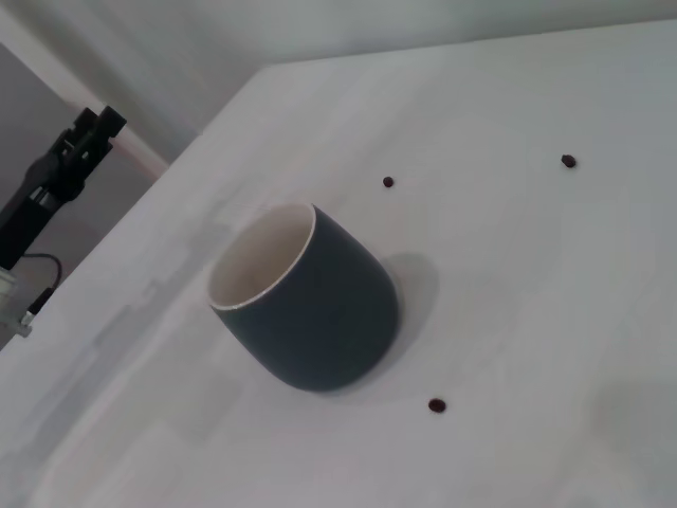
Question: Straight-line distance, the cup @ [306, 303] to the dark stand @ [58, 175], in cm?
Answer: about 28.8 cm

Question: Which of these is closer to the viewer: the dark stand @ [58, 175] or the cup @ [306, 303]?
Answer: the cup

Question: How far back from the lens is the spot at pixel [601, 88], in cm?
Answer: about 41.6 cm

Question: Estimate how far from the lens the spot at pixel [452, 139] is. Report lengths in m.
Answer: about 0.479 m

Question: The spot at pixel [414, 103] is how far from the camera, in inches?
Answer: about 21.5 in

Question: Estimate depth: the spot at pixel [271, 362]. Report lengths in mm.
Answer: about 369 mm

